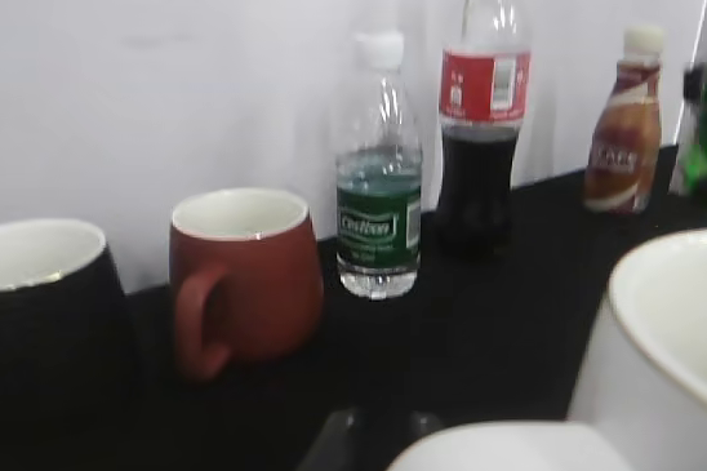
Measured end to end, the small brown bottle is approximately 6 in.
